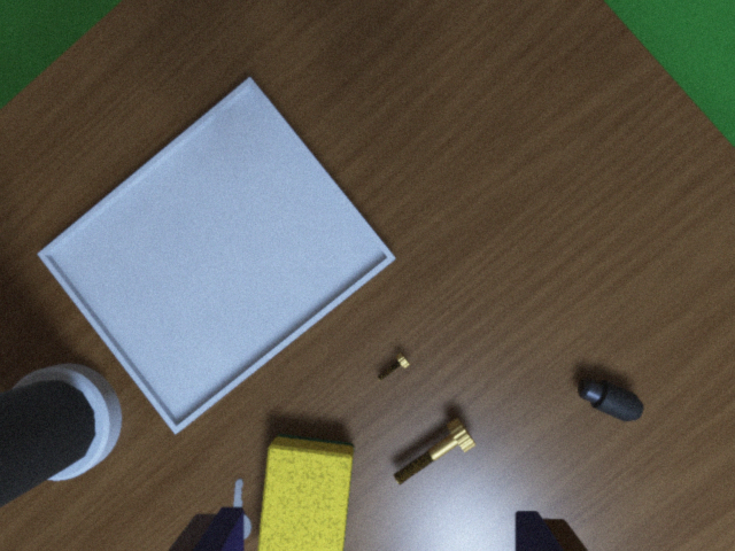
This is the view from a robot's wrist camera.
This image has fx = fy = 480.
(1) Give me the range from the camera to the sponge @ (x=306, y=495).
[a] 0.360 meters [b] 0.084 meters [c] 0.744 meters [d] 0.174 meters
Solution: a
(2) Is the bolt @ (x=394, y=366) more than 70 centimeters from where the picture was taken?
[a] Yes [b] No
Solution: b
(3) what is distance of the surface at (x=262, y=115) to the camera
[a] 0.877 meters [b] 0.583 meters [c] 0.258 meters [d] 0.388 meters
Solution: d
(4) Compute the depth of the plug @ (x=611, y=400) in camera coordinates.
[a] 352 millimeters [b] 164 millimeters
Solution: a
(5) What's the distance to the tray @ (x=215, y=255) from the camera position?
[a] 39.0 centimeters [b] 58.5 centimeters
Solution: a
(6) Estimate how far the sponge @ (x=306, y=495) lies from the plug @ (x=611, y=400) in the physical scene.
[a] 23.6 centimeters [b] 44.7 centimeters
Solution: a
